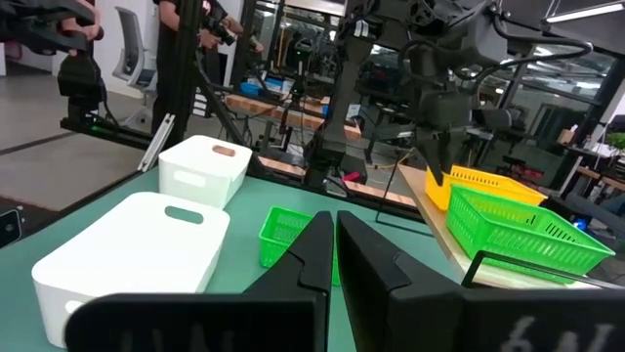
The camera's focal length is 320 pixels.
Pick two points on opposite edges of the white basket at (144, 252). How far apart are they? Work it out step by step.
Actual size ≈ 21.6 cm
Edge pixels: (38, 295), (228, 218)
Size in the image = √((228 − 38)² + (295 − 218)²) = 205 px
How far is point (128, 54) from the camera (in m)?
3.166
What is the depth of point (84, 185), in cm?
214.8
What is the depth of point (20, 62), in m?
3.737
